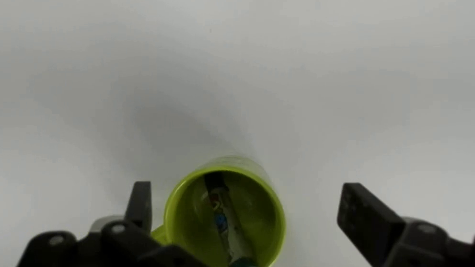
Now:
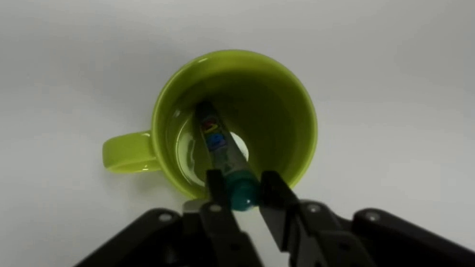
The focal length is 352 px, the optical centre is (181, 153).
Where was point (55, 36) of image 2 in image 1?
[74, 108]
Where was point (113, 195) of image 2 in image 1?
hidden
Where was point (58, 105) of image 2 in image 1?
[85, 164]
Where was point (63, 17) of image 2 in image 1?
[77, 91]
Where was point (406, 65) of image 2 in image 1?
[372, 108]
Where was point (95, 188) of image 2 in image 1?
hidden
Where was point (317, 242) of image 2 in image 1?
on the gripper
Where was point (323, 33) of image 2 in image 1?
[295, 85]
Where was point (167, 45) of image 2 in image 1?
[162, 108]
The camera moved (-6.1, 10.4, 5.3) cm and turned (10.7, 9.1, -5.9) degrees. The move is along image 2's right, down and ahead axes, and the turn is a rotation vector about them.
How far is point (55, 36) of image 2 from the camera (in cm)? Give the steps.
In image 1: (74, 108)
Lens distortion: small
Corrected for the turn = (74, 108) rotated by (-10.7, -9.1, 5.9) degrees = (13, 159)
Disparity in y = 159 - 36 = 123 px
Pixels from centre = 159 - 153 = 6 px
Depth = (focal length · move down - pixels from centre · move ahead) / disparity = (352 · 10.4 - 6 · 5.3) / 123 = (3660.8 - 31.8) / 123 = 3629 / 123 = 29.5 cm
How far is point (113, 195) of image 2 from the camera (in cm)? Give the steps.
In image 1: hidden, so can't triangulate
Estimated depth ≈ 27.9 cm
